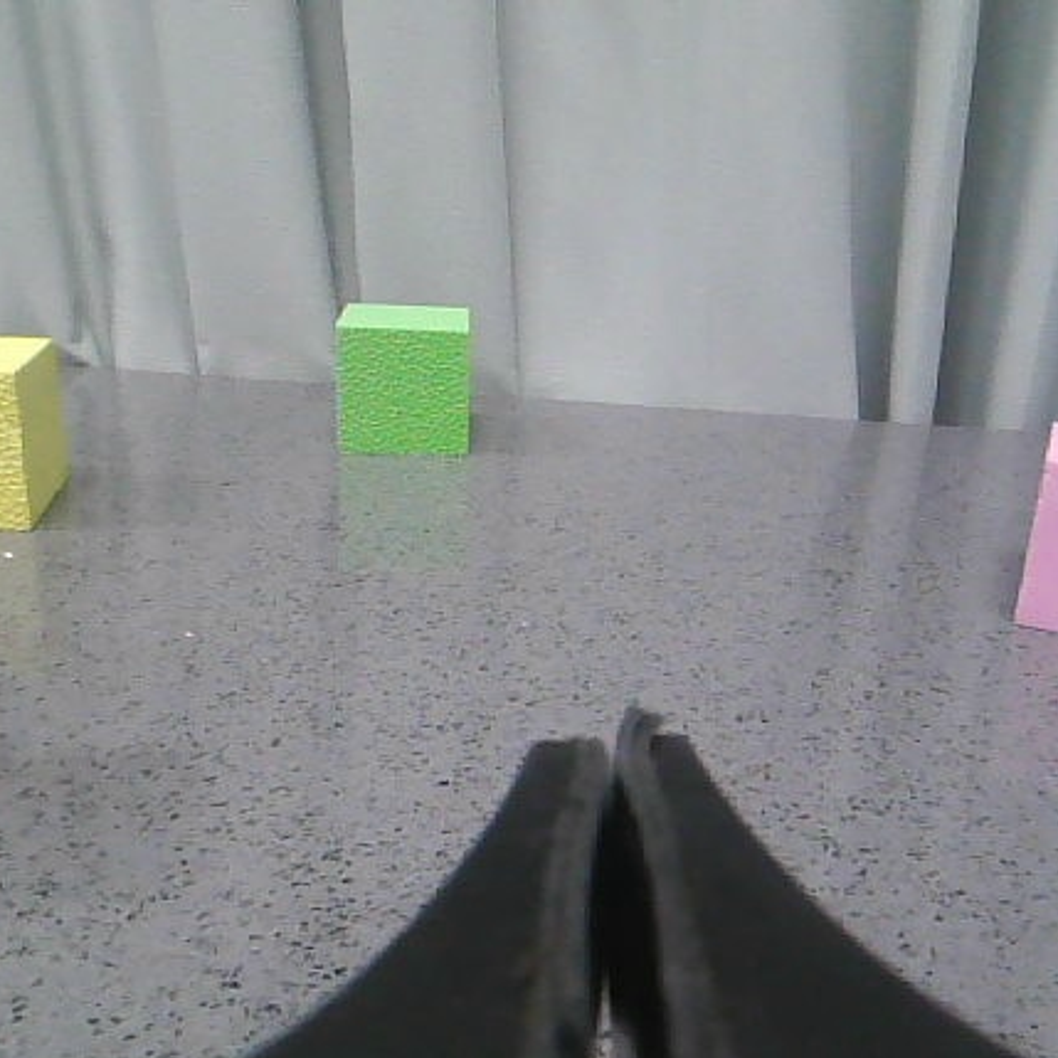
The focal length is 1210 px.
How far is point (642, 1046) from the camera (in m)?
0.089
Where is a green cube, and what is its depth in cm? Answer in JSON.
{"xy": [403, 356], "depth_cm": 55.5}
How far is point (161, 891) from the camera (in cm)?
26.0
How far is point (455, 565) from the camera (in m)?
0.441
